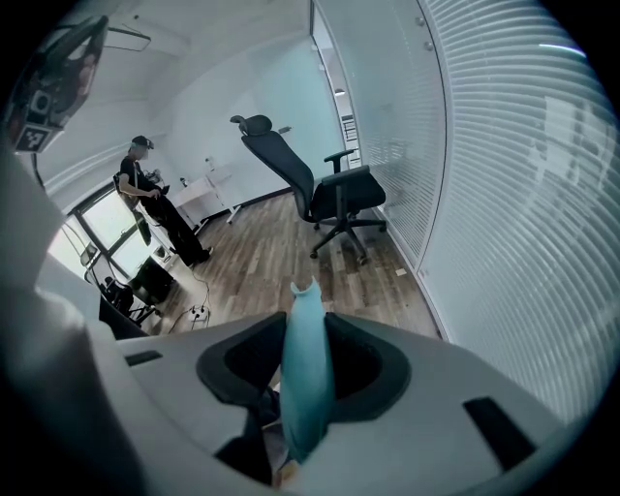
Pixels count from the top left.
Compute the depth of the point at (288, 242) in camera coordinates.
1488 mm
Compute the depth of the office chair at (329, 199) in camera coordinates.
907 mm
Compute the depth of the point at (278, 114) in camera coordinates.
1745 mm
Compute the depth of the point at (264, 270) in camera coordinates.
1270 mm
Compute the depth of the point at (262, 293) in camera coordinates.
1090 mm
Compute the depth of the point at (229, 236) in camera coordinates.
2004 mm
